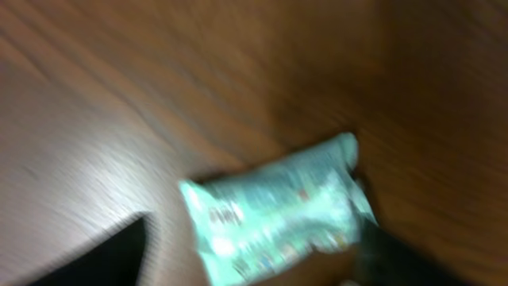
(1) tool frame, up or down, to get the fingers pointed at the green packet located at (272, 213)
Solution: down
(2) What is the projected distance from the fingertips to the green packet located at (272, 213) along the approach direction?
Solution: 6.8 centimeters
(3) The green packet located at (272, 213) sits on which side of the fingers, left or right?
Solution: right
